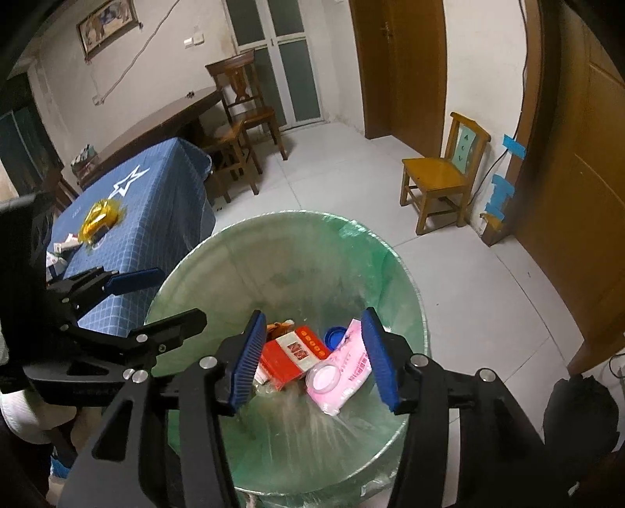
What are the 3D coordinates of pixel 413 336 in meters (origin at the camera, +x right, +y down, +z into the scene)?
(0.064, 0.051, 0.144)

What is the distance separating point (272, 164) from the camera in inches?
66.94

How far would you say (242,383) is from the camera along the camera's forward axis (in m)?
0.072

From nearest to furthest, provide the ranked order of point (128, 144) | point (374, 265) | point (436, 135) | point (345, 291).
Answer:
point (374, 265) → point (345, 291) → point (128, 144) → point (436, 135)

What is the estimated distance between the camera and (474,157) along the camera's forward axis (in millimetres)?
744

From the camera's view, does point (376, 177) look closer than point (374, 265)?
No

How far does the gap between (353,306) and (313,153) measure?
168.5 cm

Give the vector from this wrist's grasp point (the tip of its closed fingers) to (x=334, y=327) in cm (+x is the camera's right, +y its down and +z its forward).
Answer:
(2.3, 4.9, 16.7)

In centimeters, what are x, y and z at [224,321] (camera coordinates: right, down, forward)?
(-10.0, 6.8, 24.4)

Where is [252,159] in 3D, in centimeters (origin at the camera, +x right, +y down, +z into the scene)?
(-44.0, -70.1, 153.8)

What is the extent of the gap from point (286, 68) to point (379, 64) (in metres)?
0.877

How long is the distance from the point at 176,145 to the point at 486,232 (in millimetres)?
1217

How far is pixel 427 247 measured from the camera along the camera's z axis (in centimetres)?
97.8

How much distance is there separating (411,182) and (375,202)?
223 mm

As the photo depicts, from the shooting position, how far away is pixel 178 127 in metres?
0.843

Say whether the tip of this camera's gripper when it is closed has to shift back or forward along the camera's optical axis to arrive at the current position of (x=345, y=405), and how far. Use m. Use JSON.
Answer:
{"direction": "forward", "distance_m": 0.067}

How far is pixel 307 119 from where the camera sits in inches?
82.91

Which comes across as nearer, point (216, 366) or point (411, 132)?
point (216, 366)

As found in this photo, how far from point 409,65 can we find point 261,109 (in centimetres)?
116.5

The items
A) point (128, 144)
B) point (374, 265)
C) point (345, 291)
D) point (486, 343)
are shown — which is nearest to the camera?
point (374, 265)

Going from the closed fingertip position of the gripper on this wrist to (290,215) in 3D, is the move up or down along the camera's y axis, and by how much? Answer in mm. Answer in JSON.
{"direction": "up", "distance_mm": 78}

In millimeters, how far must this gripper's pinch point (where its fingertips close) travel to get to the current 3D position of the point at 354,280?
117

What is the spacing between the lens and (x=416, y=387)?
2.52 inches

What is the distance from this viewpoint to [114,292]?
0.455ft

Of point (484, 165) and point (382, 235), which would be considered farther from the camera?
point (382, 235)

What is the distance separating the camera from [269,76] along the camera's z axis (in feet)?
5.472

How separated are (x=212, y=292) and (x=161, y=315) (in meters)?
0.062
